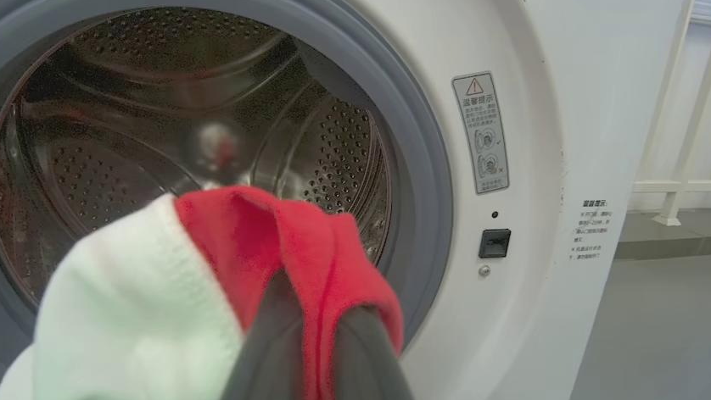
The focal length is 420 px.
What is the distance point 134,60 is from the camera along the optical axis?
43.6cm

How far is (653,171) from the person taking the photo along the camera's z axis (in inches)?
55.29

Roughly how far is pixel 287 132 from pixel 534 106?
32.1cm

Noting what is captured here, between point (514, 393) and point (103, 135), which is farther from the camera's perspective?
point (103, 135)

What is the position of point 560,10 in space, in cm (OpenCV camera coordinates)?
(11.6, -10.7, 23.3)

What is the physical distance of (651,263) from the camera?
1304mm

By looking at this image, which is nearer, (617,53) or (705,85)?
(617,53)

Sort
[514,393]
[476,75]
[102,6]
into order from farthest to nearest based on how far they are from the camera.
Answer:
[514,393] → [476,75] → [102,6]

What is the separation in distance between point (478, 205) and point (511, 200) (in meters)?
0.02

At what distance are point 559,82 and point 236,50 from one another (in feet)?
1.12

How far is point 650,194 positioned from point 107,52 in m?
1.65

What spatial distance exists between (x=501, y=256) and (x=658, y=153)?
1.40m

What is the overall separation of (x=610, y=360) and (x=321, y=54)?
92.4 centimetres

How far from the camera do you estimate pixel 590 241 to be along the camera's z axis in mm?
297

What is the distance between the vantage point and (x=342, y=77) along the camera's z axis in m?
0.24

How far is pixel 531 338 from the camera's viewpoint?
0.31 metres

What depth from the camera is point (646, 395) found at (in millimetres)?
788

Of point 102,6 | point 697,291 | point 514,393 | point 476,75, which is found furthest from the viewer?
point 697,291

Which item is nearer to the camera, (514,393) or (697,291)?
(514,393)

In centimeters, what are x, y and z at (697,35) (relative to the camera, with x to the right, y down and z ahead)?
(99.0, -47.8, 119.8)

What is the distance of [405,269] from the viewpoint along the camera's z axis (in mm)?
287

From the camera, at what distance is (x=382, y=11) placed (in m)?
0.22

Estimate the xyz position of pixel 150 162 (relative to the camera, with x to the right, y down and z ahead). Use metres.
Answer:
(-0.255, -0.046, 0.501)
